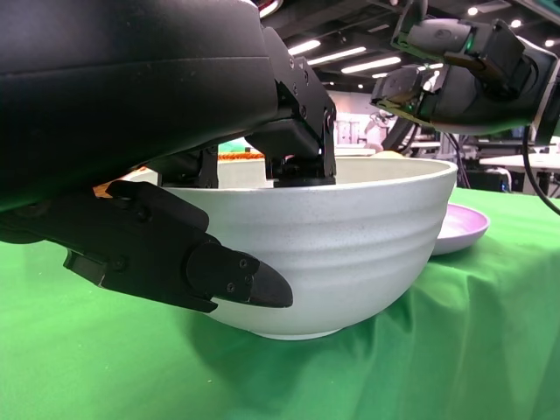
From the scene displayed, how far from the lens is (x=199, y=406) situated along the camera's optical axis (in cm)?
15.4

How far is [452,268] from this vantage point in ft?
0.95

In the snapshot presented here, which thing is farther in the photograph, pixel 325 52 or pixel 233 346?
pixel 325 52

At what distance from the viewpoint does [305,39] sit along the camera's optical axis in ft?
19.18

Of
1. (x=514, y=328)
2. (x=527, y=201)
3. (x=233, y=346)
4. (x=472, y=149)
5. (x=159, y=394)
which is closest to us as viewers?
(x=159, y=394)

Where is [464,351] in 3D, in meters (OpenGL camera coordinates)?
(0.118, -0.093, -0.223)

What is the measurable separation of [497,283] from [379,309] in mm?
151

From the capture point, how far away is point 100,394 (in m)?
0.16

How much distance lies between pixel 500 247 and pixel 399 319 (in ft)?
0.65

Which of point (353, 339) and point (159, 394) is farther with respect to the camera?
point (353, 339)

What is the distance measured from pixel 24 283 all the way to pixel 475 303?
367 millimetres

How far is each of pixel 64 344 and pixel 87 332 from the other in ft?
0.04

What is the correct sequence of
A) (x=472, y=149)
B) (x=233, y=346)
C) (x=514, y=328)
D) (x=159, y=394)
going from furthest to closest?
(x=472, y=149), (x=514, y=328), (x=233, y=346), (x=159, y=394)

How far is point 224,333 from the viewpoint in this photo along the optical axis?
0.21 meters

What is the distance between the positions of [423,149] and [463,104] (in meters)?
2.96

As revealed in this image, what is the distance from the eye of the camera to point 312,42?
5846 millimetres

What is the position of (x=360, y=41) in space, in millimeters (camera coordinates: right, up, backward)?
(1279, 2920, -5848)

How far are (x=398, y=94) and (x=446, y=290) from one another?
201mm

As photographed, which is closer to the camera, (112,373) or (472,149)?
(112,373)

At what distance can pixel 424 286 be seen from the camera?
26.0 cm

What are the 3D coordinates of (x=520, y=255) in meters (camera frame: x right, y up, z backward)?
(0.225, -0.042, -0.324)

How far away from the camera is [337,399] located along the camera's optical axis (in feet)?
0.52

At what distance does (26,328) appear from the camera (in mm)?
220
